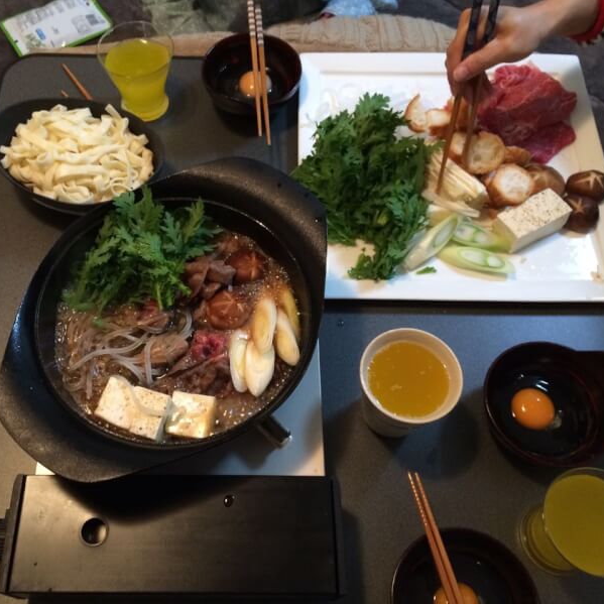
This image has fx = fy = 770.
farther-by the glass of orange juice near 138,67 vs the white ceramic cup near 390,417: 8.7 inches
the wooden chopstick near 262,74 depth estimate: 33.9 inches
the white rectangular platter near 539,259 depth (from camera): 31.1 inches
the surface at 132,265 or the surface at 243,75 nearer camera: the surface at 132,265
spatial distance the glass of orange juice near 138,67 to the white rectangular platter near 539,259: 19.0 inches
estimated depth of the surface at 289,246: 27.0 inches
